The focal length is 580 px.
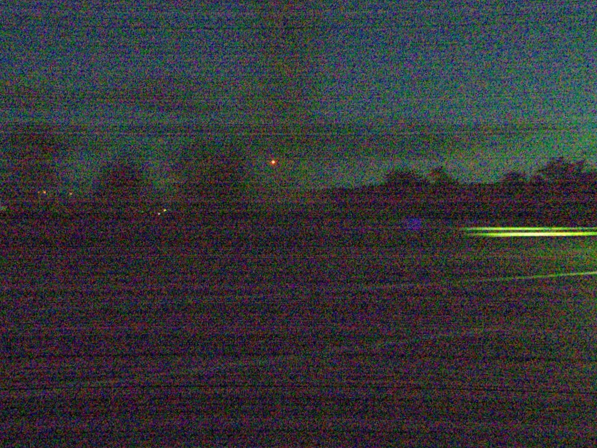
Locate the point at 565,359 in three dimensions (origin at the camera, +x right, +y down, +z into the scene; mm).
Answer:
(2816, 1381, 6476)

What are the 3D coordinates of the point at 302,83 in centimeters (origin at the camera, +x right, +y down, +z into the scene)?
(7, -311, 1325)

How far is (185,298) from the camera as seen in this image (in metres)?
9.39

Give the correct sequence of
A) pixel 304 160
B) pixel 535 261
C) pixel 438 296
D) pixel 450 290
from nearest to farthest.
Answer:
pixel 438 296, pixel 450 290, pixel 304 160, pixel 535 261

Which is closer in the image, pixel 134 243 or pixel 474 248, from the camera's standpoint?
pixel 134 243

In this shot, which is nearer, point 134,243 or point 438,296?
point 134,243

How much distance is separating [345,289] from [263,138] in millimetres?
3843

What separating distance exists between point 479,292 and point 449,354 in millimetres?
5409

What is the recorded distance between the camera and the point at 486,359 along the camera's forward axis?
20.7ft

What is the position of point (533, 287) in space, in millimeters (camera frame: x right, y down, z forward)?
(4792, 1255, 12415)

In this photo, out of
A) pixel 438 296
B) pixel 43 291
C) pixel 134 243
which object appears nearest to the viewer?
pixel 43 291

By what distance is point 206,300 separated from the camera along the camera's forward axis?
372 inches

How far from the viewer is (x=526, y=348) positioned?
689 centimetres

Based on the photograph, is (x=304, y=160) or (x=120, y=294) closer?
(x=120, y=294)

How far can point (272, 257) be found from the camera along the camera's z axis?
38.4 feet

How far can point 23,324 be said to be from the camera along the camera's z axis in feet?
23.1

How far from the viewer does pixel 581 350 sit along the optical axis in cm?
688

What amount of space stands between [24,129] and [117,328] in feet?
103

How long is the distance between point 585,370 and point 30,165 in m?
33.6

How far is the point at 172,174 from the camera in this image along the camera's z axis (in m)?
38.1

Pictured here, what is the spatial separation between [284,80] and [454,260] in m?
6.09

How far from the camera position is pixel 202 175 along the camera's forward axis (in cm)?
3845

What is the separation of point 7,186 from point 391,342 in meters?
31.3
